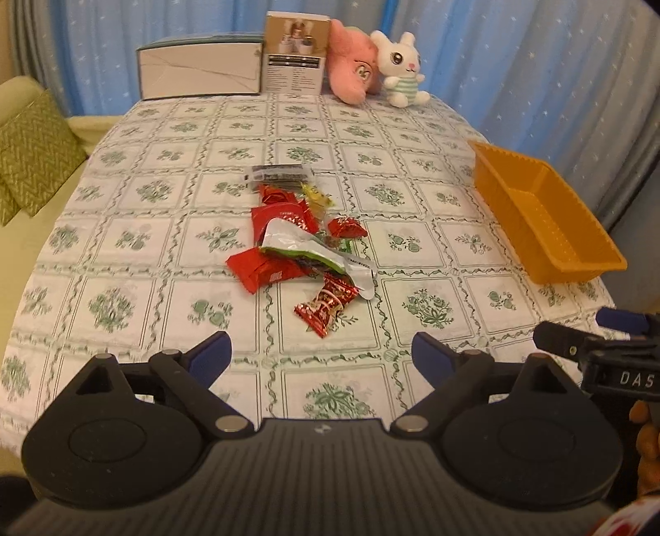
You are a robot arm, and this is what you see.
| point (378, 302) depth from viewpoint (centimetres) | 28.5 |
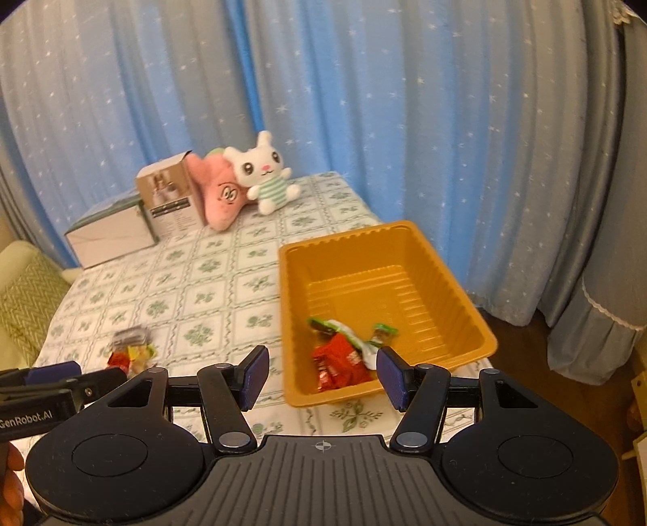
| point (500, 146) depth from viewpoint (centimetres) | 80.2 |
